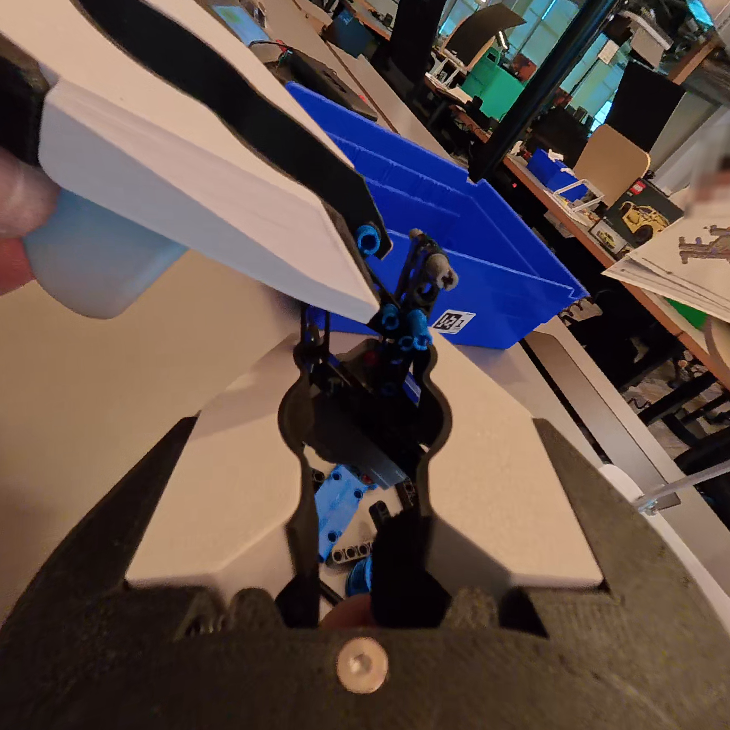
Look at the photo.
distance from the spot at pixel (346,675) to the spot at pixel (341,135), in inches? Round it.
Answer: 18in.
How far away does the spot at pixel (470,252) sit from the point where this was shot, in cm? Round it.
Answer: 54cm.
